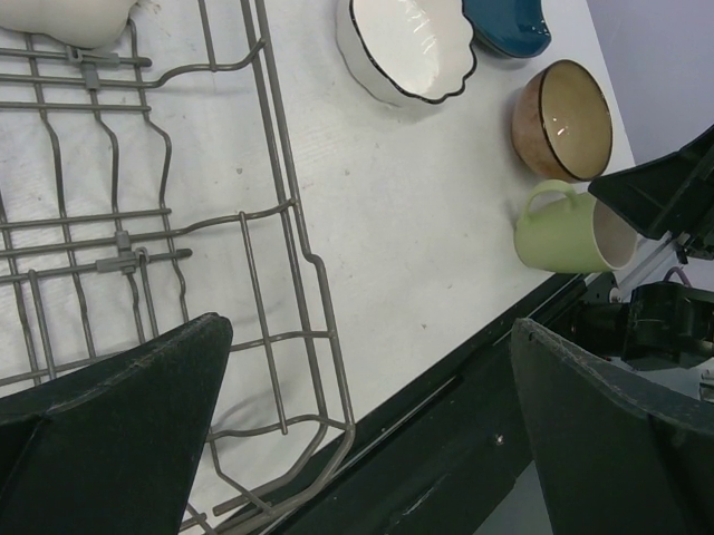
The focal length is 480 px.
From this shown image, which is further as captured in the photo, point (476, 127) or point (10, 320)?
point (476, 127)

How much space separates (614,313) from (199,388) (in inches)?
19.71

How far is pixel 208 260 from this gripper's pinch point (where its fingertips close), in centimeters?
22.8

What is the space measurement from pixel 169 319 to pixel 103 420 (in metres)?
0.255

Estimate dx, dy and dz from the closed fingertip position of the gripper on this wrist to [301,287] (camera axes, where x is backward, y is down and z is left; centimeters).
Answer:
(-21.3, -0.4, 4.4)

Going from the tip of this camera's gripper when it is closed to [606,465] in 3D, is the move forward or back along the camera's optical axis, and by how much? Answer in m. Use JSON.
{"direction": "back", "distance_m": 0.068}

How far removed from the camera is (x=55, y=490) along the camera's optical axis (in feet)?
0.246

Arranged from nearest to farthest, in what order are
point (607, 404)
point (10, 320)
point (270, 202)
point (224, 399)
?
point (607, 404) < point (10, 320) < point (224, 399) < point (270, 202)

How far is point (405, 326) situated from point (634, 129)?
52.8 cm

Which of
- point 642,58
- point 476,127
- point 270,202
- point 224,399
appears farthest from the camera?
point 642,58

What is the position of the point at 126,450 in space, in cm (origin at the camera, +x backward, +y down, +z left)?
(-9.5, 3.6, 4.4)

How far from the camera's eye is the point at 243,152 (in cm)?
36.9

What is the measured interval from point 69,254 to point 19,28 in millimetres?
133

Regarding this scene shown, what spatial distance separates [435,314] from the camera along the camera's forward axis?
45.5 centimetres

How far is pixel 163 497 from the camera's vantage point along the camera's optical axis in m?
0.110

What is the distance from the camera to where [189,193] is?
1.131ft

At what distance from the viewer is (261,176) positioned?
1.230 feet

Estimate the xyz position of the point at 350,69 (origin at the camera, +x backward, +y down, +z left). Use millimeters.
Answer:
(-420, -171, 5)

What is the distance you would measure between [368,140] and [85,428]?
38.0 cm

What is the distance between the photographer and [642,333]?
1.503 feet

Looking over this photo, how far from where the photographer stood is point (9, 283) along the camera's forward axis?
28.5 centimetres

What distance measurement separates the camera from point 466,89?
504 millimetres

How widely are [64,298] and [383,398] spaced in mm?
250

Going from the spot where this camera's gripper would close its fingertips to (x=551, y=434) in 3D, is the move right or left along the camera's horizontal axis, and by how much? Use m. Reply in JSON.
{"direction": "right", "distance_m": 0.042}

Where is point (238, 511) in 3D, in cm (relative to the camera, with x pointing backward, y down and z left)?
(-34.3, 17.3, 8.4)

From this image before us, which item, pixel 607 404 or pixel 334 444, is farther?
pixel 334 444
